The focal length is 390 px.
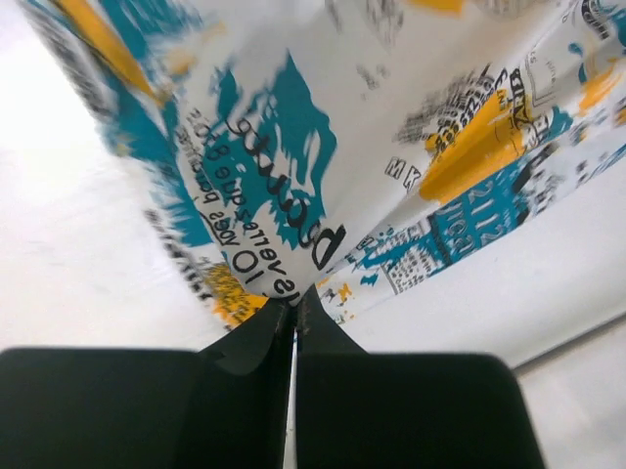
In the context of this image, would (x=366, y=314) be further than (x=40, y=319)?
Yes

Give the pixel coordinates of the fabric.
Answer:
(323, 156)

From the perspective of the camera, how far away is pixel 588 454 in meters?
0.556

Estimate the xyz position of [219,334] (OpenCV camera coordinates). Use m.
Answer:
(-0.070, 0.074, 0.279)

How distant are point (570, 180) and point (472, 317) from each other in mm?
146

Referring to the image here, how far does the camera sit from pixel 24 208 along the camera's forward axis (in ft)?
0.652

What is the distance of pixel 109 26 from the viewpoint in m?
0.166

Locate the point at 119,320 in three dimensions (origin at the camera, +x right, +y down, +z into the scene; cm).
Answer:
(-13.0, 5.8, 24.9)

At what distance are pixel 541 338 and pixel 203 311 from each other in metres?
0.363

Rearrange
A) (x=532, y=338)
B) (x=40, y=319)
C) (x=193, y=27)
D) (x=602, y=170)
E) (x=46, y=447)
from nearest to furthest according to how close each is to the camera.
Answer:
(x=46, y=447) < (x=193, y=27) < (x=40, y=319) < (x=602, y=170) < (x=532, y=338)

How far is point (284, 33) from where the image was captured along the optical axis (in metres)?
0.187

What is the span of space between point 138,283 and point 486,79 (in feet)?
0.806

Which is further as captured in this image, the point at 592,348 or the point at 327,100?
the point at 592,348

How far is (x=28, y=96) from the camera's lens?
6.90 inches

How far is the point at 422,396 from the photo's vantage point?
30mm

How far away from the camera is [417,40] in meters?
0.206

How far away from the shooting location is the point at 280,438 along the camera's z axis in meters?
0.061

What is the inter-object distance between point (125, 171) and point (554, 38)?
26.2 cm
